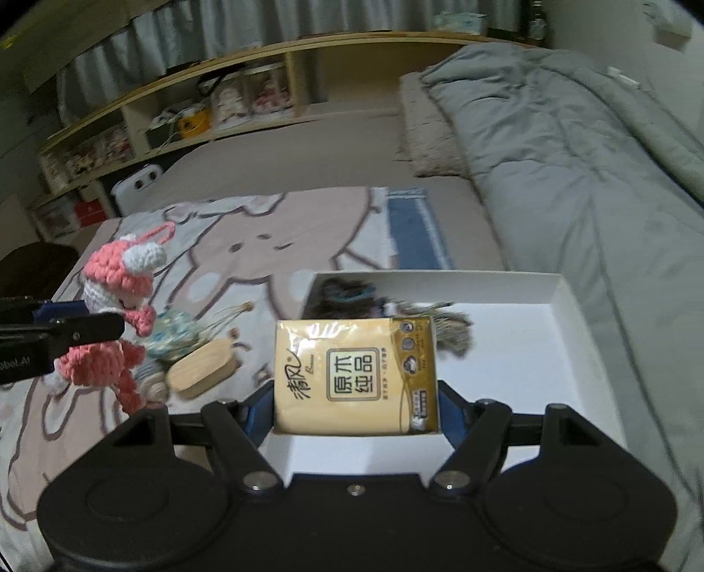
### Which one is farther, camera-wise: the pink doll @ (118, 273) or the white box @ (533, 354)? Return JSON.
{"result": "white box"}

### Let me know whether the yellow tissue pack @ (343, 376) exceeds 0.046 meters in width. Return JSON.
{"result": true}

### How far from the camera would you say the yellow tissue pack @ (343, 376) is in meters? Return JSON.
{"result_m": 0.125}

### Estimate the real-world distance between the yellow tissue pack @ (343, 376) and the pink doll @ (118, 273). I need it in meters. Return JSON.
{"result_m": 0.147}

